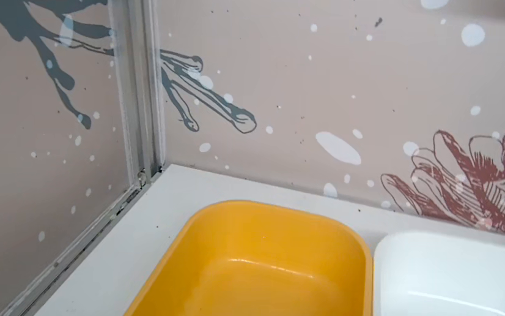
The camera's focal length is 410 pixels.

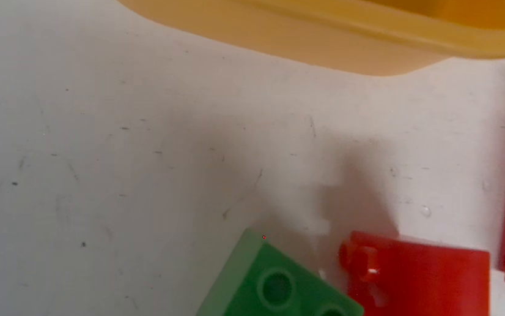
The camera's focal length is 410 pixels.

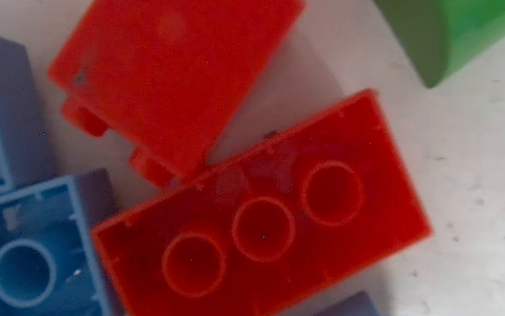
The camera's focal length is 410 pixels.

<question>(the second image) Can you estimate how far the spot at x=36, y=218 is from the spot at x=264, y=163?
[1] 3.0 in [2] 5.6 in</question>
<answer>[1]</answer>
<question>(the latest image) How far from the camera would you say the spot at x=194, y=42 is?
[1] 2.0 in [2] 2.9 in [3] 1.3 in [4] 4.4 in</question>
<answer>[2]</answer>
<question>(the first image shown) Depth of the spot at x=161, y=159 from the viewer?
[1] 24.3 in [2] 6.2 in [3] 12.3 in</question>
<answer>[1]</answer>
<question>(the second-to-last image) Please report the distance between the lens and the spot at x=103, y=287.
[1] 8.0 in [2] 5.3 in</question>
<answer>[2]</answer>
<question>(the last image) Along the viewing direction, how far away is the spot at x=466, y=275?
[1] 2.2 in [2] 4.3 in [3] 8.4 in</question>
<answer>[2]</answer>
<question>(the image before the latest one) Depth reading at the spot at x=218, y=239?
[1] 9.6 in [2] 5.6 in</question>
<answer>[2]</answer>
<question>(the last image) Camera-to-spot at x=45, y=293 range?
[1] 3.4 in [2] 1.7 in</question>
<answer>[1]</answer>
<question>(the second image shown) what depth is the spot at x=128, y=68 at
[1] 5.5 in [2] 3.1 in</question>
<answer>[1]</answer>
